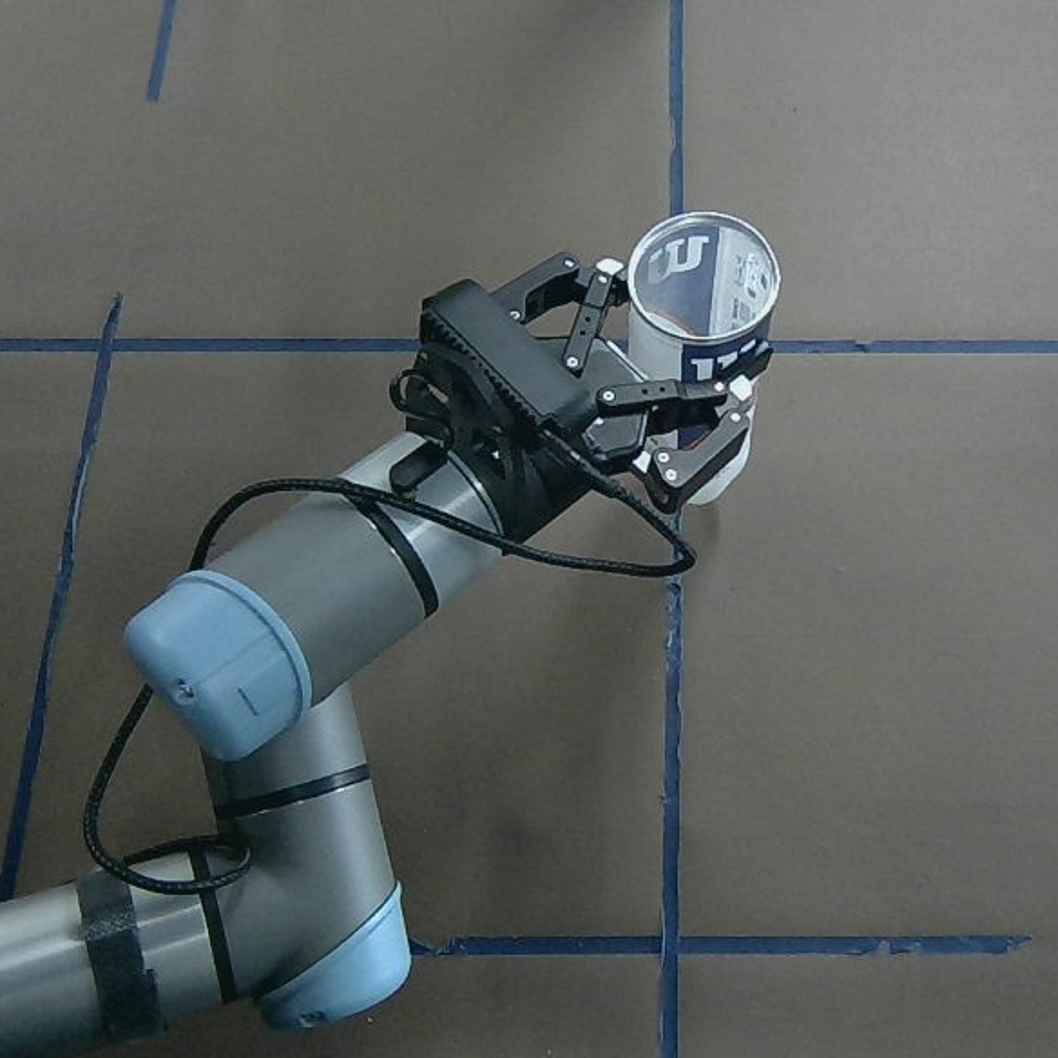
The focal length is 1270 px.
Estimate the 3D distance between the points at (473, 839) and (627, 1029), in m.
0.14
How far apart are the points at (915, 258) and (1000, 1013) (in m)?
0.51
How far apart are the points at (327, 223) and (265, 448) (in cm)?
18.1
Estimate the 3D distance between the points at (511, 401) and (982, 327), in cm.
48.4
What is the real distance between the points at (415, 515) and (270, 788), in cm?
16.1
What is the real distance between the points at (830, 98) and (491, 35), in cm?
26.9
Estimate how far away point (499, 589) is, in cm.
83.4
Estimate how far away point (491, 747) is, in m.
0.80
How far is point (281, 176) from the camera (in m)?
0.94
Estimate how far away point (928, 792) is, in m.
0.79
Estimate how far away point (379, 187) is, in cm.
93.9
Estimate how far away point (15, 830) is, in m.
0.77
